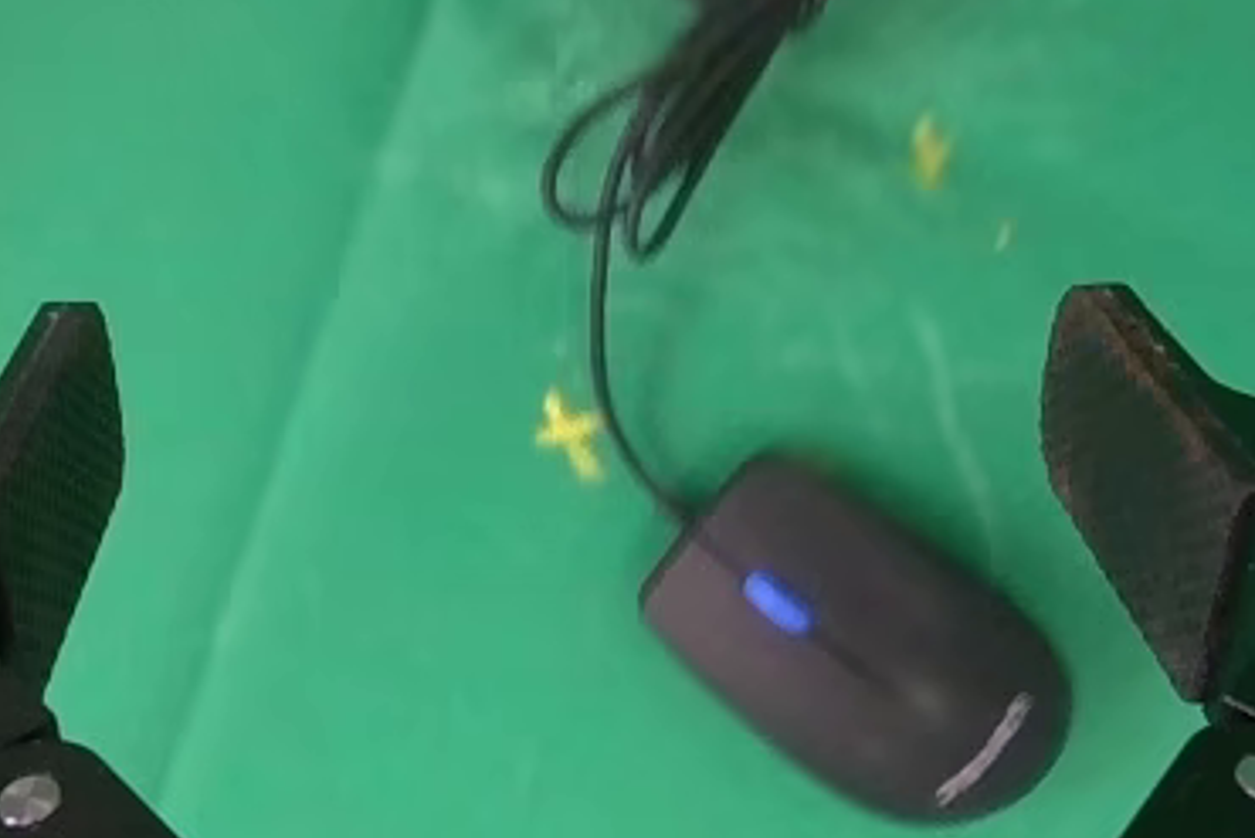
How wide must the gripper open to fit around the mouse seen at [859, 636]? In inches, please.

2 inches

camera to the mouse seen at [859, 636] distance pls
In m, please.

0.32 metres

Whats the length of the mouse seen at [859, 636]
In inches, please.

4 inches

